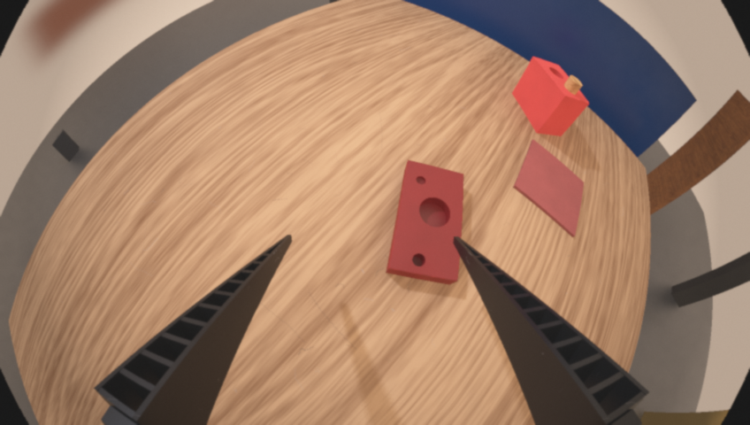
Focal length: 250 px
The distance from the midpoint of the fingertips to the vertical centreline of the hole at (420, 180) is 73 mm.
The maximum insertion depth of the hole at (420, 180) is 3 mm.
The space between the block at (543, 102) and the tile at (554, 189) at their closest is 23 mm.
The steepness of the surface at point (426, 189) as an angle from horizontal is 0 deg.
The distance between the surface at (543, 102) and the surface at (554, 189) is 111 mm.
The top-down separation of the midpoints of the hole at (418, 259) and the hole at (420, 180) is 64 mm.
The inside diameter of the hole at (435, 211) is 25 mm.
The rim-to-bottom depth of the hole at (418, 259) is 9 mm.
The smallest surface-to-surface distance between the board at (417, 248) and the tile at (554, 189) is 63 mm.
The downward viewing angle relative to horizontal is 65 deg.
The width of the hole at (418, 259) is 9 mm.
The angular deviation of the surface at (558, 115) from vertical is 0 deg.
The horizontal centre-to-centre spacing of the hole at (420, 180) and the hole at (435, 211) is 29 mm.
